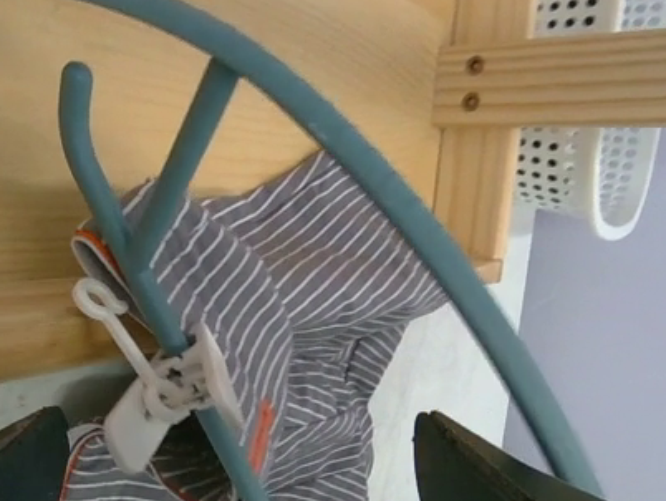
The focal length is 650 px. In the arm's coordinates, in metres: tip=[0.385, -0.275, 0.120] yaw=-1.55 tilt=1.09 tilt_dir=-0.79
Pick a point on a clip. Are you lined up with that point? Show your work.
Clip: pixel (161, 398)
Spot straight below the gripper: (199, 410)
Error right in the image ≈ -0.005 m
Error up in the image ≈ 0.003 m
Image right, in the arm's axes = (cos(yaw), sin(yaw)) = (cos(-1.55), sin(-1.55)) = (0.021, -1.000)
Image up, in the arm's axes = (-sin(yaw), cos(yaw)) = (1.000, 0.021)
Move = error right × image right + error up × image up = -0.005 × (0.021, -1.000) + 0.003 × (1.000, 0.021) = (0.003, 0.005) m
New position = tip + move = (0.385, -0.275) + (0.003, 0.005) = (0.388, -0.270) m
Distance to move = √(0.003² + 0.005²) = 0.006 m
Lined up (within 0.02 m)? 0.006 < 0.02, so yes
